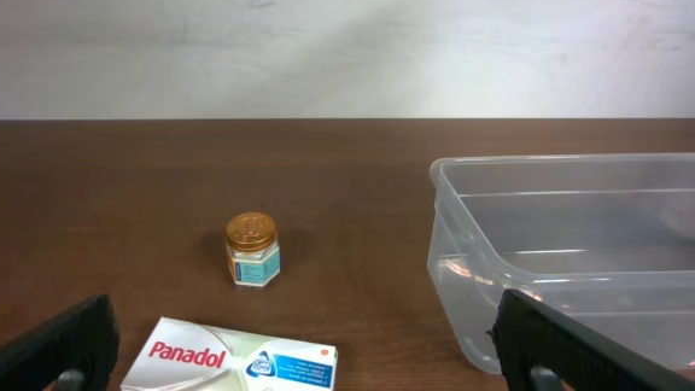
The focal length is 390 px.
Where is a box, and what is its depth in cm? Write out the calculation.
Location: (197, 356)
Edge pixels: (139, 354), (336, 354)
Apparent span = 336 − 139 = 197 px
Physical span ≈ 12.2 cm
Depth = focal length × physical span / apparent span = 390 × 12.2 / 197 = 24.2 cm
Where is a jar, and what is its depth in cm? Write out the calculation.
Location: (251, 228)
Edge pixels: (253, 212), (253, 286)
Apparent span = 286 − 212 = 74 px
Physical span ≈ 6.0 cm
Depth = focal length × physical span / apparent span = 390 × 6.0 / 74 = 31.6 cm
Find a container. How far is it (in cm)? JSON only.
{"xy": [562, 227], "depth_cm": 35.1}
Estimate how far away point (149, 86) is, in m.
0.60
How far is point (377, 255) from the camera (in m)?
0.36
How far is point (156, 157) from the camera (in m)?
0.51
